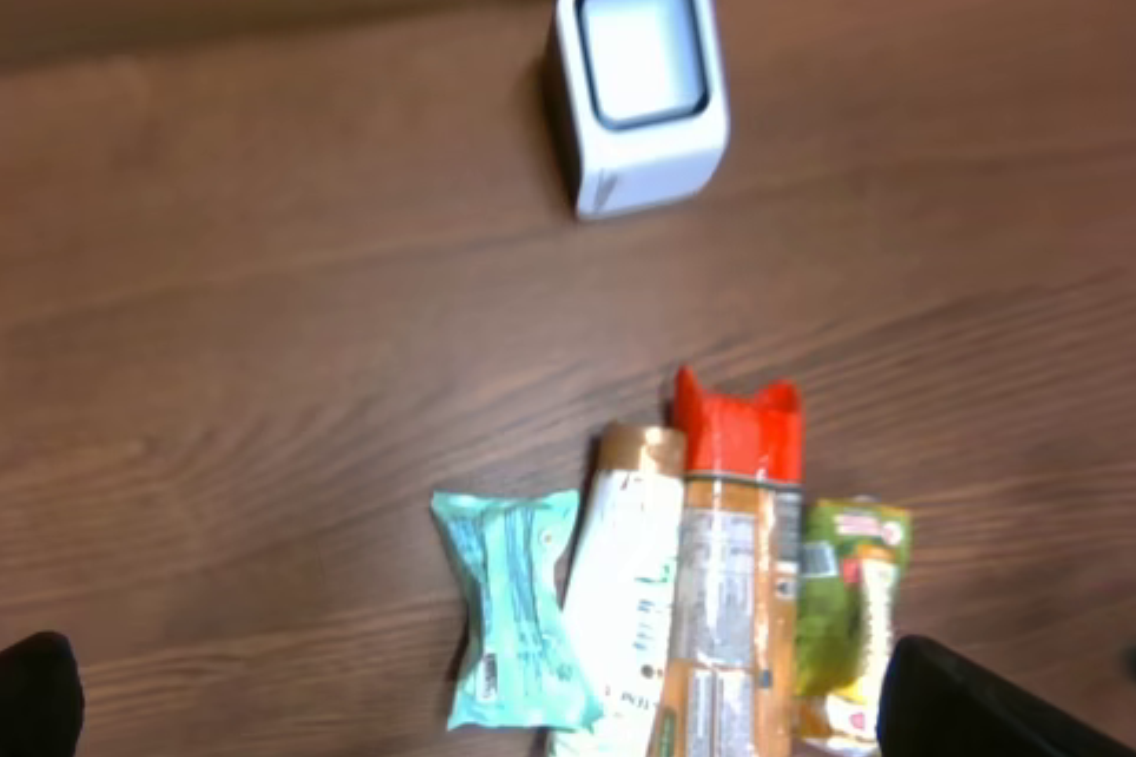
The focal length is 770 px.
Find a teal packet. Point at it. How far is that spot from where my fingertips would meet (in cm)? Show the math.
Where the fingertips would meet: at (461, 677), depth ≈ 9.5 cm
Teal packet: at (522, 682), depth ≈ 39.9 cm
Forward = object depth - fingertip depth = 39.9 - 9.5 = 30.4 cm
Right of the fingertips ≈ 2.8 cm
Down from the fingertips ≈ 11.0 cm
Total distance = √(forward² + right² + down²) = √(30.4² + 2.8² + 11.0²) = 32.4 cm
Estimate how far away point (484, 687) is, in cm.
39.9
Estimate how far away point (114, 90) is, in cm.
49.2
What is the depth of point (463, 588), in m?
0.44
